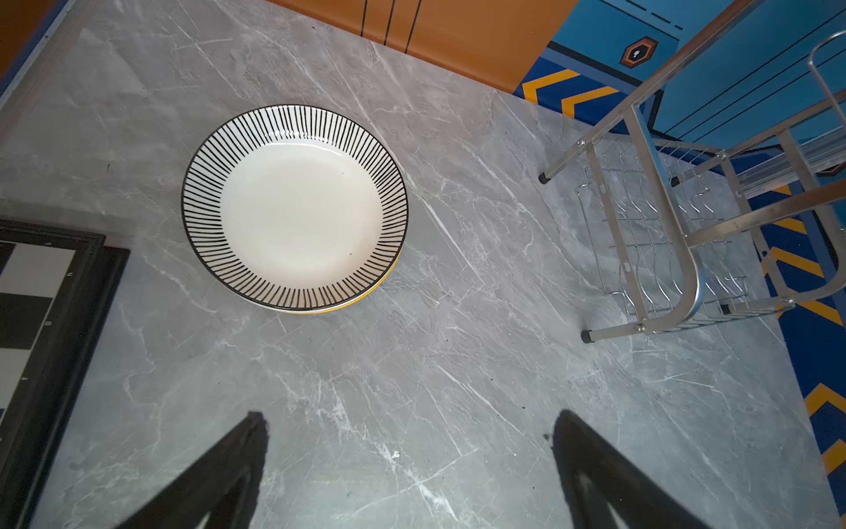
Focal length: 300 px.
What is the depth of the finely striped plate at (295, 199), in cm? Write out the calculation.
Real size ≈ 20.4 cm
Opposite edges: (264, 305), (324, 109)
Size in the image = √((324 − 264)² + (305 − 109)²) = 205 px
Depth = focal length × real size / size in the image = 300 × 20.4 / 205 = 29.9 cm
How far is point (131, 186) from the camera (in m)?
0.29
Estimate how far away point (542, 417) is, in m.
0.35
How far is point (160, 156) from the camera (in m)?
0.31
